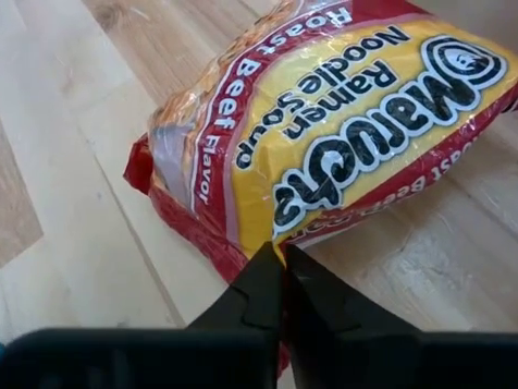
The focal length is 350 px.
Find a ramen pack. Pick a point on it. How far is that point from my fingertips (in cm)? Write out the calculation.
Where the fingertips would meet: pixel (282, 257), depth ≈ 10.9 cm
Ramen pack: pixel (327, 120), depth ≈ 9.7 cm
Ahead = object depth - fingertip depth = 9.7 - 10.9 = -1.2 cm
Right of the fingertips ≈ 1.1 cm
Down from the fingertips ≈ -4.0 cm
Distance = √(ahead² + right² + down²) = √((-1.2)² + 1.1² + (-4.0)²) = 4.3 cm
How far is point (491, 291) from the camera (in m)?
0.121
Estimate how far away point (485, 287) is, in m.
0.122
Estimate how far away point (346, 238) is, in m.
0.141
